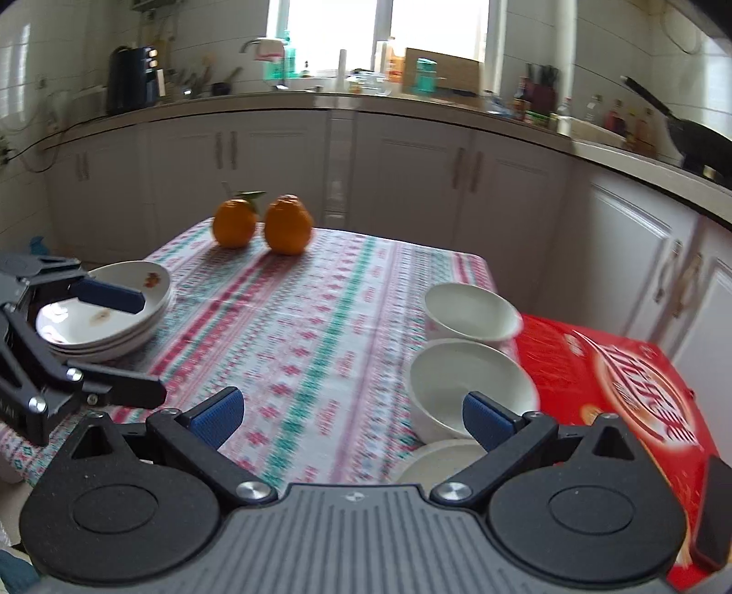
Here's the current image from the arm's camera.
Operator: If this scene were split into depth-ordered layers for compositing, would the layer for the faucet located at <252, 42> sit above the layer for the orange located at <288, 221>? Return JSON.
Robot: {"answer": "no"}
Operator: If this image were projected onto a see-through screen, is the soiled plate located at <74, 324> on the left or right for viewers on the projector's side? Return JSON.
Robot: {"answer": "left"}
